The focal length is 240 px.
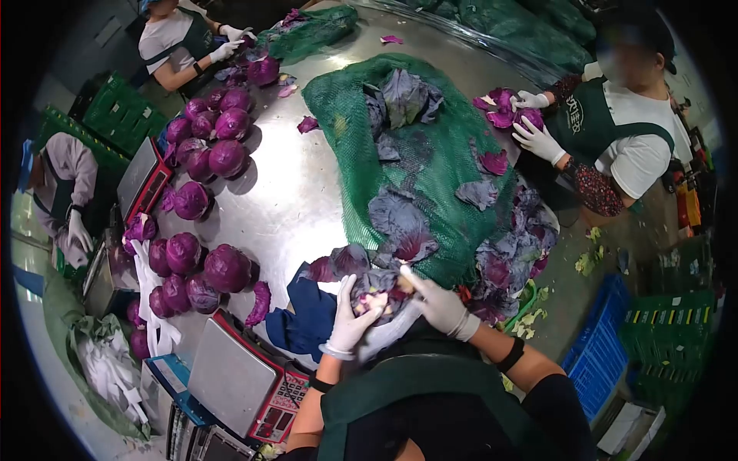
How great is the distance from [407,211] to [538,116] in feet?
1.63

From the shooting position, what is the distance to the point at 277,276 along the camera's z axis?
0.55m

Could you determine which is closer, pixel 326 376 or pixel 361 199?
pixel 326 376

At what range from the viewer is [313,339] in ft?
1.57

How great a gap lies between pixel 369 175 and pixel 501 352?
1.547 feet

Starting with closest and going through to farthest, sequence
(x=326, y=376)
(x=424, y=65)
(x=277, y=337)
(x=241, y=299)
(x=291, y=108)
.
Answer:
1. (x=326, y=376)
2. (x=277, y=337)
3. (x=241, y=299)
4. (x=424, y=65)
5. (x=291, y=108)

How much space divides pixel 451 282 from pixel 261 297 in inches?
18.75

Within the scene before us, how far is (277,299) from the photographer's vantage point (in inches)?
21.40

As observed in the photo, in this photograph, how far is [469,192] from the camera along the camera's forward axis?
0.57 meters

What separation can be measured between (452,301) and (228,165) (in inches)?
24.98

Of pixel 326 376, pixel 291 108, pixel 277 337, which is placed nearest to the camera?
pixel 326 376

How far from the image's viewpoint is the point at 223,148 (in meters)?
0.54

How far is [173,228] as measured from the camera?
618 mm

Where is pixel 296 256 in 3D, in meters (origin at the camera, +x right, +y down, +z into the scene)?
(-0.186, 0.071, 0.563)

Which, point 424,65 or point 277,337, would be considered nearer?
point 277,337

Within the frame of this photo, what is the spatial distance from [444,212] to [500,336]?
31.3 centimetres

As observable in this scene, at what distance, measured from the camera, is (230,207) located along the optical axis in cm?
60.3

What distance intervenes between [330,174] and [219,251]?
352 mm

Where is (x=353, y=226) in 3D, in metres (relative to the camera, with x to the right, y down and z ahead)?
(-0.042, -0.001, 0.542)

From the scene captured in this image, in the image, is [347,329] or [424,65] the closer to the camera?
[347,329]

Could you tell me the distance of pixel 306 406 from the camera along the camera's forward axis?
32.0cm

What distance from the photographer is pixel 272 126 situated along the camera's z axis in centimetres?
65.8

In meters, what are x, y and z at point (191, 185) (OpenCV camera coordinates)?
(-0.507, -0.117, 0.516)
